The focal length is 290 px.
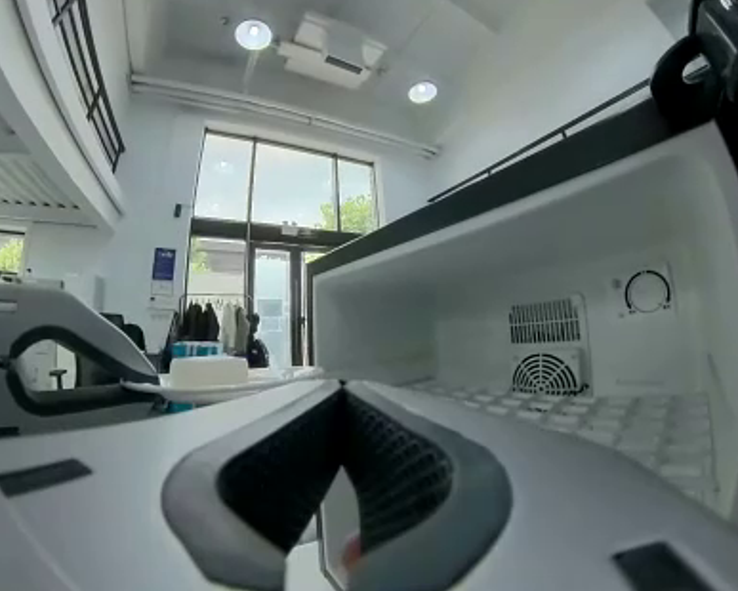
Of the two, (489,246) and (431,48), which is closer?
(489,246)

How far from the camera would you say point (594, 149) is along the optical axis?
10.0cm

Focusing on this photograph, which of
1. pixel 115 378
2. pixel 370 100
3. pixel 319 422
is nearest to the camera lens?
pixel 319 422

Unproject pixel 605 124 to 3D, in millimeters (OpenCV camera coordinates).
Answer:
(106, -69, 93)

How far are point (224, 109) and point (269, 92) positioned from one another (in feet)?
2.675

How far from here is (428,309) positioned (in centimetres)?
45.8

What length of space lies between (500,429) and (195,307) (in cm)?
415.4

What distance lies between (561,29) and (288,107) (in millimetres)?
4586

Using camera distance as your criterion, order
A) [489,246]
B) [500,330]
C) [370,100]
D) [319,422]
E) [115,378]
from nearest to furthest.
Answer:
[319,422] → [115,378] → [489,246] → [500,330] → [370,100]

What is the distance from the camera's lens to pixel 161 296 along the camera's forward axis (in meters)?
3.377

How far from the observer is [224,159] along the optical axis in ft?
12.914

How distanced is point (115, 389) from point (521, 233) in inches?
10.61

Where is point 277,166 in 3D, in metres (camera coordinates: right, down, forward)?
(-1.555, -2.162, 4.400)

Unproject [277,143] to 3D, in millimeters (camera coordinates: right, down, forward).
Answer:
(-1595, -2618, 4403)

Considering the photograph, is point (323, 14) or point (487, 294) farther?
point (323, 14)

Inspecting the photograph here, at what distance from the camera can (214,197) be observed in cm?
387.0

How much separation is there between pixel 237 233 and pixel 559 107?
5.256 metres

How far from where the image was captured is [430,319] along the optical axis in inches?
18.09

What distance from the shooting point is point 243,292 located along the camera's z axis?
4.087 metres

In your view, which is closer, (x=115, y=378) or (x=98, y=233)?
(x=115, y=378)

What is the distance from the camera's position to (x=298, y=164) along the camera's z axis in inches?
180.36

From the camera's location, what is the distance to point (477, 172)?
4703 mm

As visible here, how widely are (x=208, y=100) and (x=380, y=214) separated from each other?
11.645 ft
